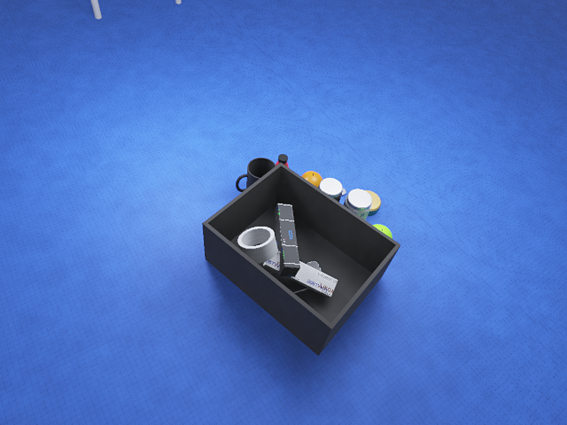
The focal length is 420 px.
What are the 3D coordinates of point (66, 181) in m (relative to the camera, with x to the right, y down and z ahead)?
(-0.665, -0.096, 1.274)

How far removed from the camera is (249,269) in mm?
998

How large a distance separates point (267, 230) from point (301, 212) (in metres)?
0.196

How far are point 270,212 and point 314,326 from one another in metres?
0.442

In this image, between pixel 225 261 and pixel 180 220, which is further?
pixel 180 220

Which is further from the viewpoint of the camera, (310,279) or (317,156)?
(317,156)

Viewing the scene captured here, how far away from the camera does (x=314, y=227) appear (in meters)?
1.242

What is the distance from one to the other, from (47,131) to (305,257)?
3.154 ft

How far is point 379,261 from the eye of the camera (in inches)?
44.50

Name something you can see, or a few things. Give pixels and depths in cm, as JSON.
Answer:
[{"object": "box", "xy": [306, 276], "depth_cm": 108.4}]

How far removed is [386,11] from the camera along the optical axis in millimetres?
2170

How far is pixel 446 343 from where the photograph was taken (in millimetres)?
1082

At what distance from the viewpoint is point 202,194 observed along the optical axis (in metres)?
1.299

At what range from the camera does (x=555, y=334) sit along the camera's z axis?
1.131m

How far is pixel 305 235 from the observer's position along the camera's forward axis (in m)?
1.239

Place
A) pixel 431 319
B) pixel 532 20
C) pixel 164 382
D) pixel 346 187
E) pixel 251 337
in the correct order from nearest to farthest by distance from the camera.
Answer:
pixel 164 382 → pixel 251 337 → pixel 431 319 → pixel 346 187 → pixel 532 20

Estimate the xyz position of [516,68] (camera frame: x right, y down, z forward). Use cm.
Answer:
(109.8, -67.7, 196.0)

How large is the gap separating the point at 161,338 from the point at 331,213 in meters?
0.542
